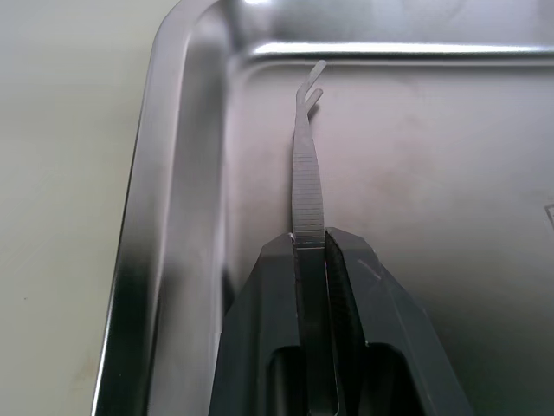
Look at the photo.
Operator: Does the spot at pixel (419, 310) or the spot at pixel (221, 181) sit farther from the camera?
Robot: spot at pixel (221, 181)
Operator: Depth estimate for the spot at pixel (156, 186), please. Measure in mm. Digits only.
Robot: 95
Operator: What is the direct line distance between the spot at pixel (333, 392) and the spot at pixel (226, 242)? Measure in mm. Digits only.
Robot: 54
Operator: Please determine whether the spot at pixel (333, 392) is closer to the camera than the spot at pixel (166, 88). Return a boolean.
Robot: true
